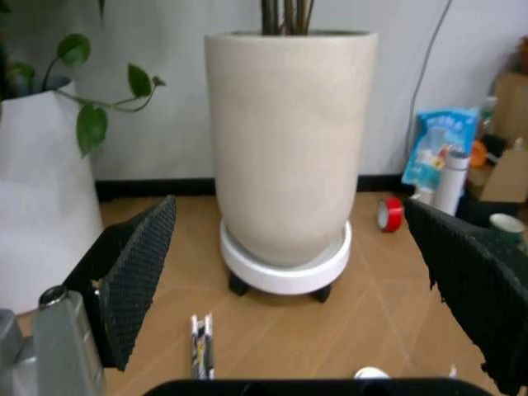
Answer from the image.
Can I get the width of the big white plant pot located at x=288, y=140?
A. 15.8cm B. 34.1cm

B

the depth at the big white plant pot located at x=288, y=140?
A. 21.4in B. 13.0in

A

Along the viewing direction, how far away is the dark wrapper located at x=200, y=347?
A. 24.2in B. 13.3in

A

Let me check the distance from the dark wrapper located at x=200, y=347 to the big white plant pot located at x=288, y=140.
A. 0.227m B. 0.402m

B

